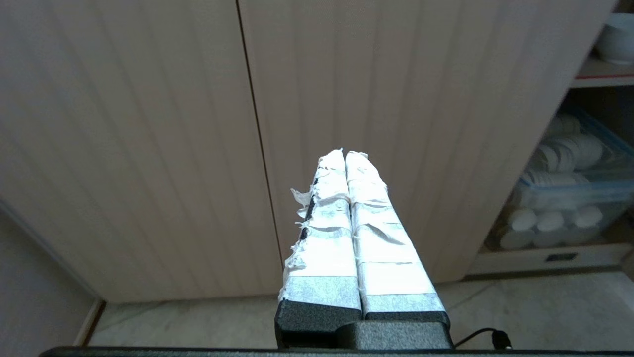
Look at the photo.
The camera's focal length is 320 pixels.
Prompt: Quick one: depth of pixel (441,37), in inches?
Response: 14.5 in.

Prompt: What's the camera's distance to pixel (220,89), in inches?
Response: 15.7 in.

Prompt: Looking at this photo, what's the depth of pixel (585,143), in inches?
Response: 30.1 in.

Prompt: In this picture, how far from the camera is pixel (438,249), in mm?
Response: 674 mm.

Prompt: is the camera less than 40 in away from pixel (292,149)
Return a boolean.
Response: True

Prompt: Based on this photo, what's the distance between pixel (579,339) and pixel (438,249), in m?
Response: 0.401 m.

